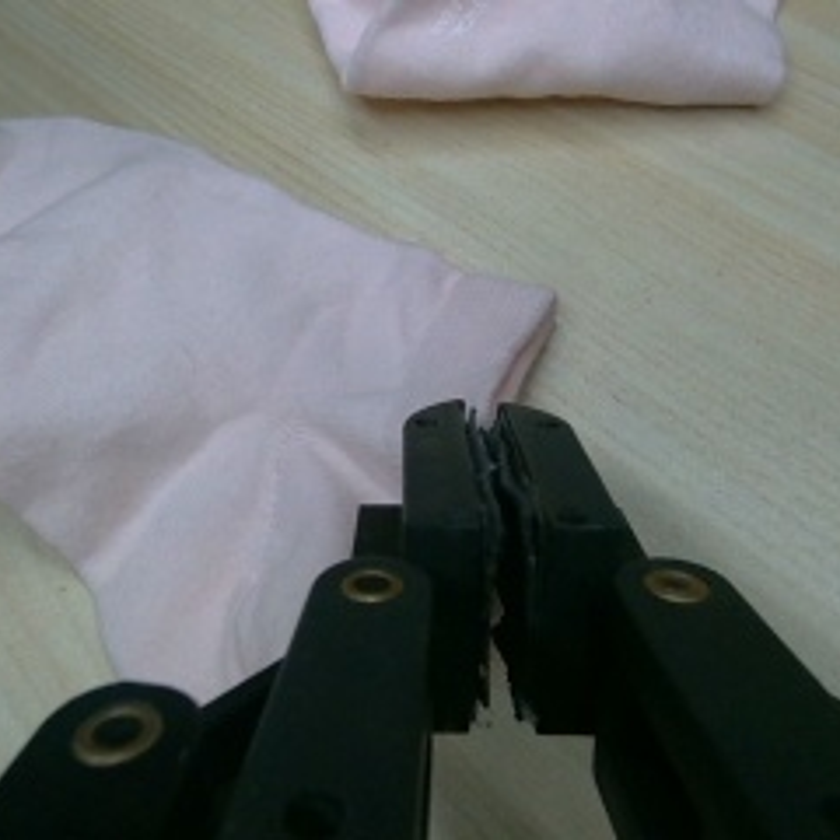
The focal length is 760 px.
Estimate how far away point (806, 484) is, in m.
0.117
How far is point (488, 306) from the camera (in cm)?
12.6
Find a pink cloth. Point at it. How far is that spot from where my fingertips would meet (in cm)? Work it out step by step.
Where the fingertips would meet: pixel (474, 478), depth ≈ 11.2 cm
Pink cloth: pixel (645, 50), depth ≈ 13.8 cm
Ahead = object depth - fingertip depth = 13.8 - 11.2 = 2.6 cm
Right of the fingertips ≈ 3.4 cm
Down from the fingertips ≈ -7.6 cm
Straight-line distance = √(ahead² + right² + down²) = √(2.6² + 3.4² + (-7.6)²) = 8.7 cm
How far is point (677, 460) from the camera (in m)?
0.121
